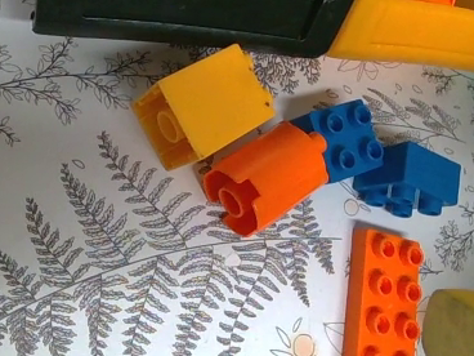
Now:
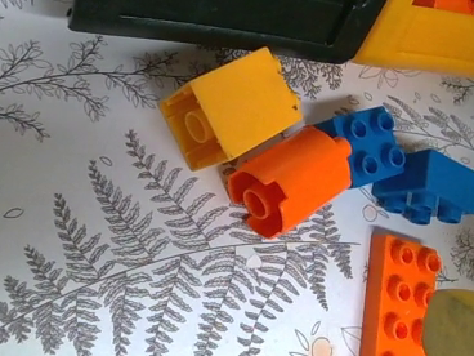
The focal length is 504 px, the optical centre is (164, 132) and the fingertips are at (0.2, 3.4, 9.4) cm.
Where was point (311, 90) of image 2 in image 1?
[288, 85]
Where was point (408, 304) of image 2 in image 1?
[390, 298]
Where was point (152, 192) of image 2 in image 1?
[126, 194]
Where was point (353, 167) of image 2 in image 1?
[330, 162]
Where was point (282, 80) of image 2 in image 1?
[254, 76]
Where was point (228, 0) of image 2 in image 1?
out of view
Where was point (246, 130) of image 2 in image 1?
[218, 129]
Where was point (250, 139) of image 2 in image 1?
[222, 138]
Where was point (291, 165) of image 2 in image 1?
[265, 163]
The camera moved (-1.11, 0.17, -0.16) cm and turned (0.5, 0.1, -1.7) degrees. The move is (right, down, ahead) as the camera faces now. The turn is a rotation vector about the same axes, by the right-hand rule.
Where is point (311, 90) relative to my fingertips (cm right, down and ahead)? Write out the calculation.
In image 1: (288, 85)
Lens distortion: small
With the camera's turn undone = (288, 85) rotated by (-0.5, -0.1, 1.7) degrees = (288, 93)
Disparity in x = 288 − 311 = -23 px
Pixels from centre = 288 − 164 = 124 px
Depth = (focal length × move right − pixels from centre × move ahead) / disparity = (504 × (-1.11) − 124 × (-0.16)) / (-23) = (-559.44 − (-19.84)) / (-23) = -539.6 / (-23) = 23.5 cm
Right of the camera = (x − centre x) × depth / focal length = (311 − 164) × 23.5 / 504 = 6.9 cm
Down from the camera = (y − centre y) × depth / focal length = (90 − 132) × 23.5 / 504 = -2.0 cm
From the fingertips = (right, down, depth) − fingertips = (6.9, -2.0, 23.5) − (0.2, 3.4, 9.4) = (6.7, -5.4, 14.1) cm
Would the fingertips close on that exact spot? no
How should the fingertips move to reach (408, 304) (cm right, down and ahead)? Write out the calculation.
In image 1: (390, 298)
Lens distortion: small
With the camera's turn undone = (390, 298) rotated by (-0.5, -0.1, 1.7) degrees = (385, 309)
Disparity in x = 385 − 408 = -23 px
Pixels from centre = 385 − 164 = 221 px
Depth = (focal length × move right − pixels from centre × move ahead) / disparity = (504 × (-1.11) − 221 × (-0.16)) / (-23) = (-559.44 − (-35.36)) / (-23) = -524.08 / (-23) = 22.8 cm
Right of the camera ≈ 11.2 cm
Down from the camera ≈ 7.9 cm
From the fingertips = (right, down, depth) − fingertips = (11.2, 7.9, 22.8) − (0.2, 3.4, 9.4) = (11.0, 4.5, 13.4) cm
Would the fingertips close on that exact spot? no
